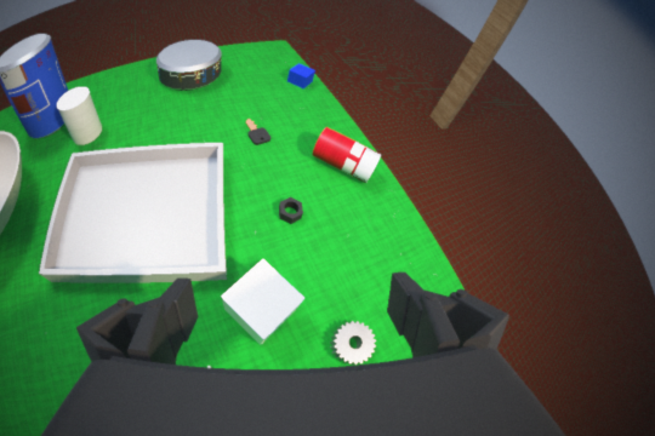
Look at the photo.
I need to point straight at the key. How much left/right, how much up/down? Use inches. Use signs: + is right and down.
(-1.3, -3.0)
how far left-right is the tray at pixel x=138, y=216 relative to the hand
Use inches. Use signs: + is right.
-5.2
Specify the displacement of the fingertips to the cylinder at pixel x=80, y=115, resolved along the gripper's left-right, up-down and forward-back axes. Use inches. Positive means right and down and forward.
(-8.4, -4.4, +5.4)
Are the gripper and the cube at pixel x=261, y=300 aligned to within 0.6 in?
Nope
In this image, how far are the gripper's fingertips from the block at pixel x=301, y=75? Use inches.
12.1
